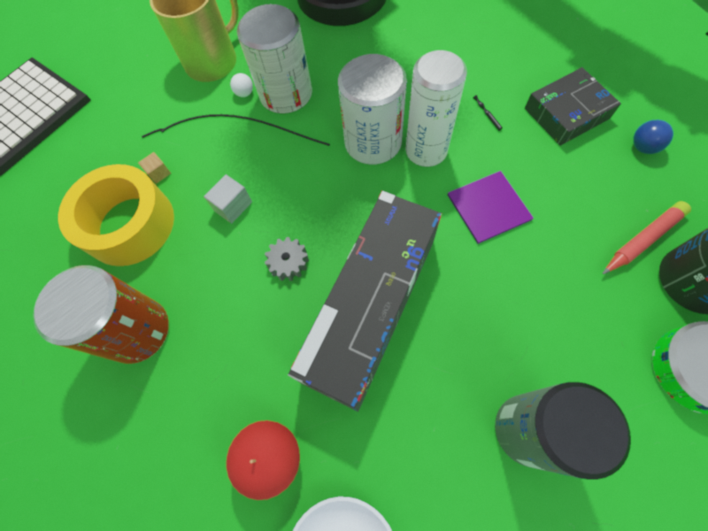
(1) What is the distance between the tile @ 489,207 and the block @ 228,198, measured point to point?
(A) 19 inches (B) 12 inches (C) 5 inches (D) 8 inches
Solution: B
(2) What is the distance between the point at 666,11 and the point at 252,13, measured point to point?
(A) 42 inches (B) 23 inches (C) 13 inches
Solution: B
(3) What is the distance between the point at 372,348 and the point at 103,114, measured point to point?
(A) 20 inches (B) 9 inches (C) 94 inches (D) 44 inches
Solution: A
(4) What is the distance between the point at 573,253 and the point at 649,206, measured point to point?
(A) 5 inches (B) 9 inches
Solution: A
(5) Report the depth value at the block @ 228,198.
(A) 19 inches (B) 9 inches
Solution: A
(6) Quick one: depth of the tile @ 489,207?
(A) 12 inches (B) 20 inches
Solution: B
